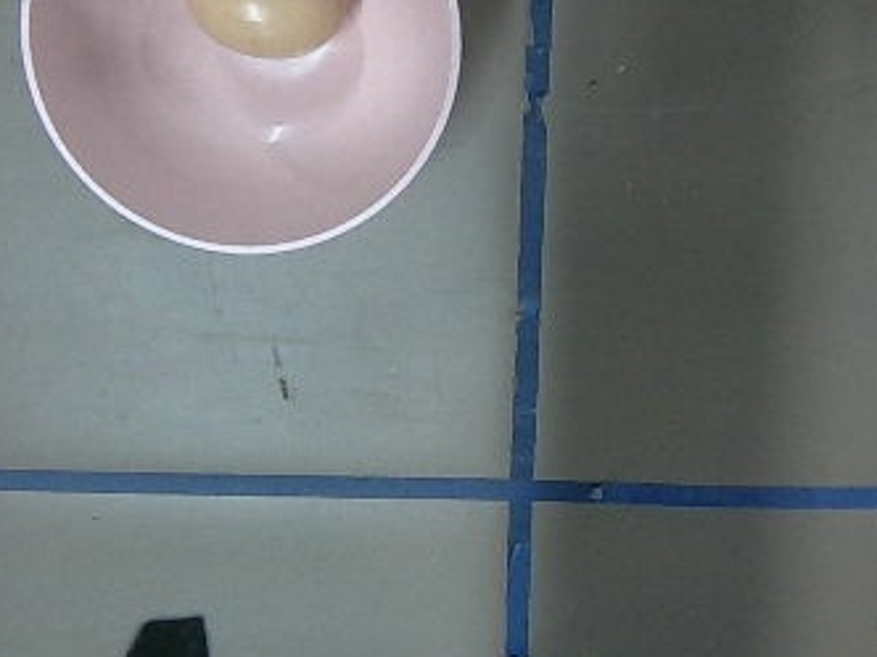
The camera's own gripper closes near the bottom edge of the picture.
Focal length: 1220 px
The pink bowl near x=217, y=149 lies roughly 34.8 cm from the fingertips.
